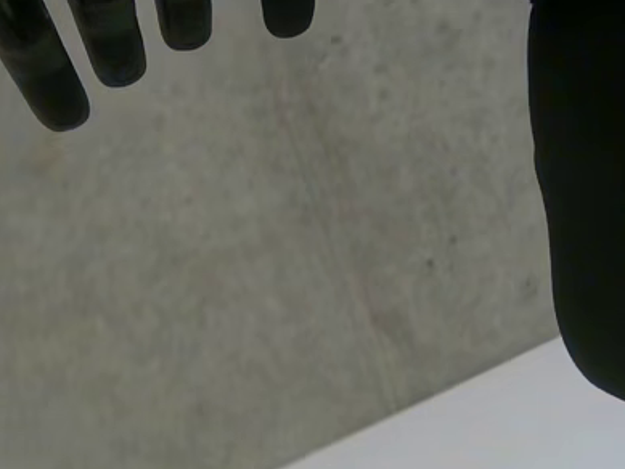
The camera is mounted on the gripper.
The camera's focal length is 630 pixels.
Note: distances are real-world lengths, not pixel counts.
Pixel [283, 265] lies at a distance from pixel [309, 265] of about 3 cm.
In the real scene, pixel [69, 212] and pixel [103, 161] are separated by 6 cm, point to point.
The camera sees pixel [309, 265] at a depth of 70 cm.
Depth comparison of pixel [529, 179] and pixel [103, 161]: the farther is pixel [529, 179].
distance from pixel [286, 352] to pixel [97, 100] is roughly 33 cm
